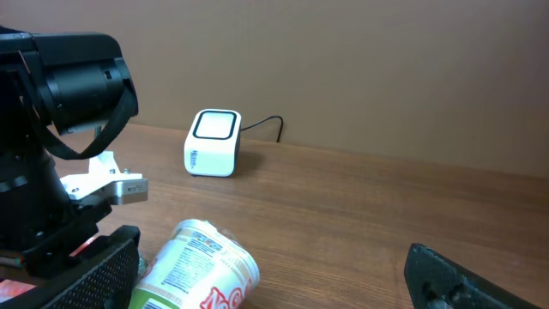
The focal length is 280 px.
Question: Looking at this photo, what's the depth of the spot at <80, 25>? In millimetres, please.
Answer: Looks like 641 mm.

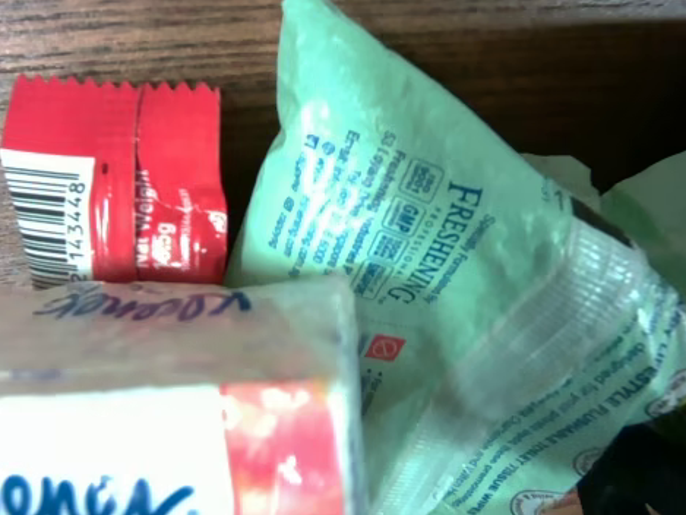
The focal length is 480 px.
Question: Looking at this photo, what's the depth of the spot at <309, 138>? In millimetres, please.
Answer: Looks like 66 mm.

